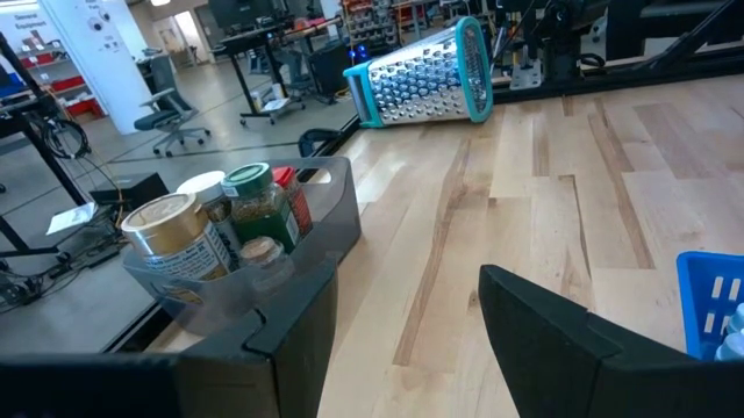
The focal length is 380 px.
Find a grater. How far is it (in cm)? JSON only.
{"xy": [424, 85], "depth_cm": 60.0}
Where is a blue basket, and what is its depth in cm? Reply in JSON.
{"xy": [712, 272], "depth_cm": 20.6}
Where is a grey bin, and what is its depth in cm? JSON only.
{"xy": [228, 295], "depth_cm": 27.2}
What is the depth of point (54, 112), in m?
2.389
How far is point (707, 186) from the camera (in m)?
0.344
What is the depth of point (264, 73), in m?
4.812
